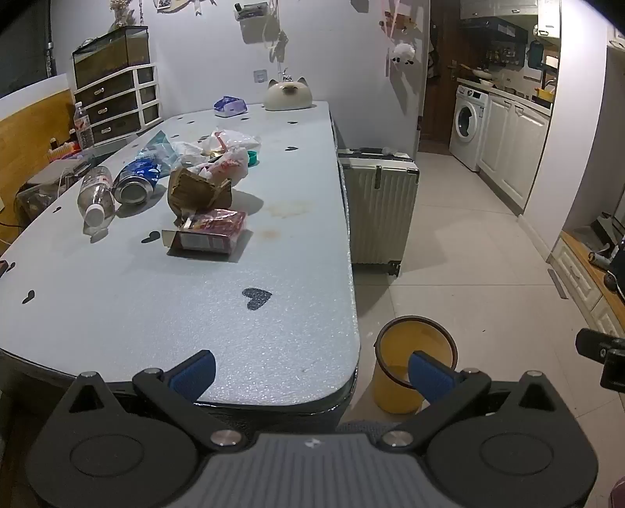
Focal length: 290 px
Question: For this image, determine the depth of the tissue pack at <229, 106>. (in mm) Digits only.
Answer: 840

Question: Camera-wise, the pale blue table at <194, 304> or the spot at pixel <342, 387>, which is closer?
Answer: spot at pixel <342, 387>

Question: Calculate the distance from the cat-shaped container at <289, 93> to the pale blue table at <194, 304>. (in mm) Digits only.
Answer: 897

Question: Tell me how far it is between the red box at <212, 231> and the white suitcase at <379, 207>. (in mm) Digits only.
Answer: 947

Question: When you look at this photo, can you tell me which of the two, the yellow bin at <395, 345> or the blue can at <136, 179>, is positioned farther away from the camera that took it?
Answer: yellow bin

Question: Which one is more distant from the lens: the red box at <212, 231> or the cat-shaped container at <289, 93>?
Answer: cat-shaped container

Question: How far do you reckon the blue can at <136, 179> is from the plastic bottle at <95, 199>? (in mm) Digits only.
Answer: 76

